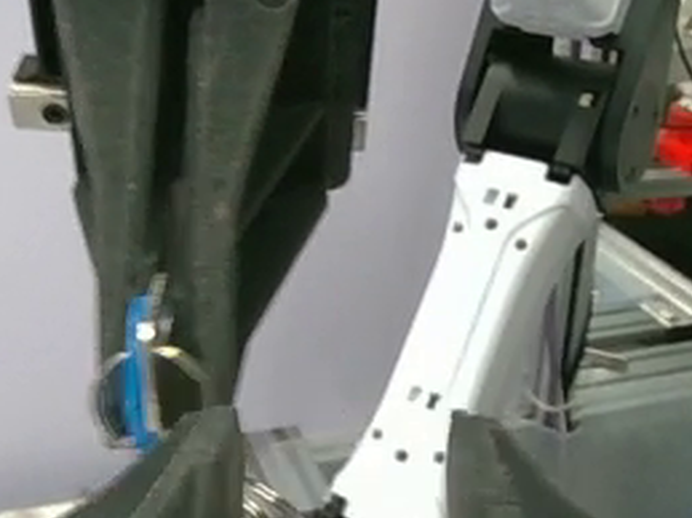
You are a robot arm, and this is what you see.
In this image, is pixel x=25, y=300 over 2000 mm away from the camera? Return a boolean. false
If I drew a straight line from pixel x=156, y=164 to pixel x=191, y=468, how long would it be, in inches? roughly 2.9 in
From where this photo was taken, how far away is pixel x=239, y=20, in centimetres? roughly 18.1 cm
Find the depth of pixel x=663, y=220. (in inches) roughly 87.0 in
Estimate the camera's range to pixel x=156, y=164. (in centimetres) roughly 18.4 cm
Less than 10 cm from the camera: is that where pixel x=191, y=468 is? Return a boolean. false
